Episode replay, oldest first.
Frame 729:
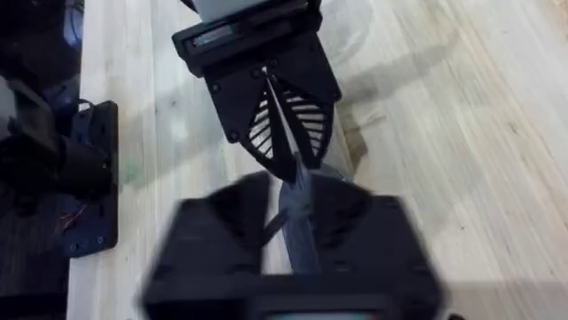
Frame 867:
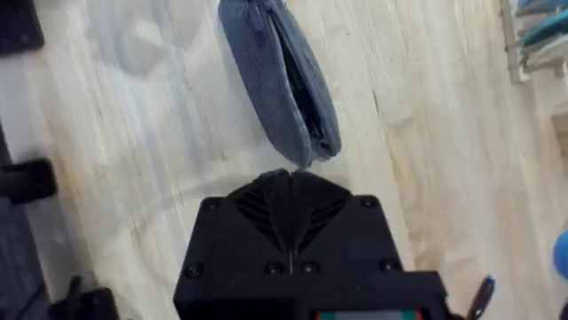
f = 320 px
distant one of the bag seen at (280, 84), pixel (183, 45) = pixel (183, 45)
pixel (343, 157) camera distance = 43 centimetres
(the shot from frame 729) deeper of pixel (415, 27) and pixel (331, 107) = pixel (415, 27)
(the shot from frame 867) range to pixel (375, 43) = 43 centimetres
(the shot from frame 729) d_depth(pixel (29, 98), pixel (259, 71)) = 9 centimetres
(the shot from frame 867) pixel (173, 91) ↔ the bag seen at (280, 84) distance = 15 centimetres
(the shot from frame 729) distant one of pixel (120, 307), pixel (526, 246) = pixel (120, 307)
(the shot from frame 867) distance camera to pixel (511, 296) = 46 centimetres
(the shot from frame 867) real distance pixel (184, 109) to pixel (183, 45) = 8 centimetres
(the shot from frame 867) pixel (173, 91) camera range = 40 centimetres
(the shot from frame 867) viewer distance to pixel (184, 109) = 40 centimetres
